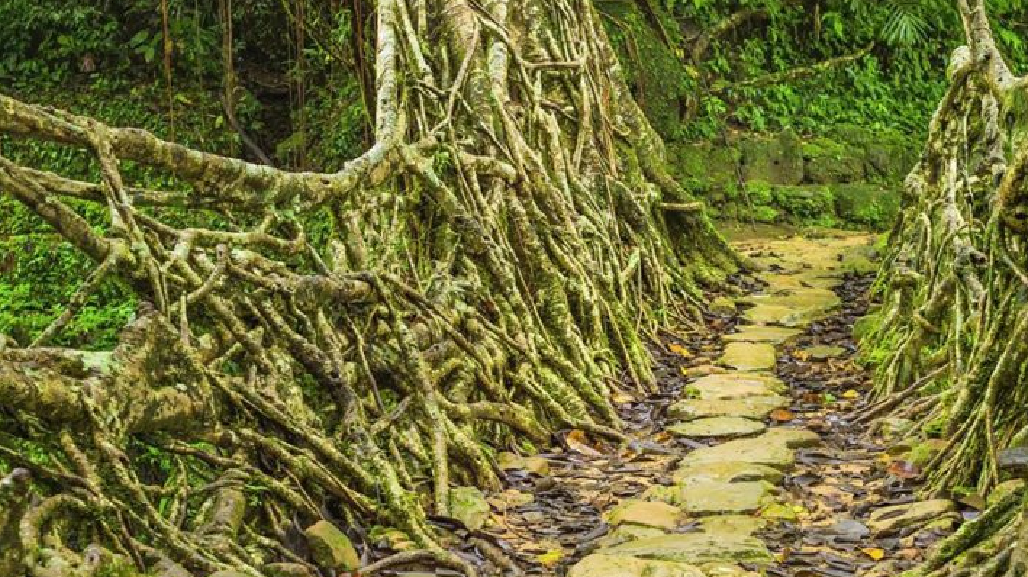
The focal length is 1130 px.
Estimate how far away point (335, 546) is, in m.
3.125
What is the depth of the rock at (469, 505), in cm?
364.3
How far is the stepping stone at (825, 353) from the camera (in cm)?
582.8
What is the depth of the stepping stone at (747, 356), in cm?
573.8
